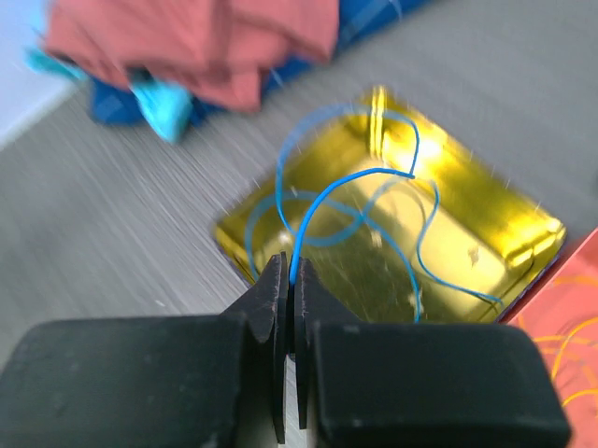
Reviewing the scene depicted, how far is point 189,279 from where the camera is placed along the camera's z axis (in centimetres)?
30.4

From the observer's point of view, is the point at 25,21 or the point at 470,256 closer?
the point at 470,256

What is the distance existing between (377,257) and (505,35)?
0.241 m

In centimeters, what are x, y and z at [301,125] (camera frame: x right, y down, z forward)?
(0.1, -9.0, 33.5)

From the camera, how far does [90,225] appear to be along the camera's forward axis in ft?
1.105

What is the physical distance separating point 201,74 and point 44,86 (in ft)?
0.724

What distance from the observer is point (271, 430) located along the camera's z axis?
0.241ft

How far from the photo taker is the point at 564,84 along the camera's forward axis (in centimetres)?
30.6

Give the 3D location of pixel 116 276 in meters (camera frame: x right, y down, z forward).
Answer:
(-0.160, 0.046, 0.316)

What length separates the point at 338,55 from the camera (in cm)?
35.4

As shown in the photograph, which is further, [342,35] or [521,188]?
[342,35]

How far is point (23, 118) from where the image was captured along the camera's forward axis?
39.6 centimetres

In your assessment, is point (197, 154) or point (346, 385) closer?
point (346, 385)

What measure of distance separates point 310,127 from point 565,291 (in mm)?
236

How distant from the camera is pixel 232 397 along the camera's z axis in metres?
0.036

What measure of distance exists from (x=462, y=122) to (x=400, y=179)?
3.00 inches

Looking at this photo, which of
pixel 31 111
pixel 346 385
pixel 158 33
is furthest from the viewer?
pixel 31 111

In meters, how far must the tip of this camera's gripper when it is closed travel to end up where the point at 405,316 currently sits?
0.147

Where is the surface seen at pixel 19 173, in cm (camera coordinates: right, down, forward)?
(-28.8, -5.2, 37.1)

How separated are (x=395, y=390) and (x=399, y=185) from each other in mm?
280

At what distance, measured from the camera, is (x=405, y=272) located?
27.4cm

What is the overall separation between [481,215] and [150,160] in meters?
0.294

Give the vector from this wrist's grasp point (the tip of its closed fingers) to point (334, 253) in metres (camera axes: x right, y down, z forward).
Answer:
(0.029, 0.005, 0.139)

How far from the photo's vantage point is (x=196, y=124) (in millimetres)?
346

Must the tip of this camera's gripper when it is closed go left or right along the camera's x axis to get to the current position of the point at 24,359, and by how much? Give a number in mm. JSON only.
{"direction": "left", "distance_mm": 22}

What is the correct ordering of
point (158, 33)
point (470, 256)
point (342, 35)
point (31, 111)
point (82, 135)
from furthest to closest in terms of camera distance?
point (31, 111) → point (82, 135) → point (342, 35) → point (158, 33) → point (470, 256)

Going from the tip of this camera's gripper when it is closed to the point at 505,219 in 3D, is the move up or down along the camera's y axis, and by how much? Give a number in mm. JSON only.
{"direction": "up", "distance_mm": 21}
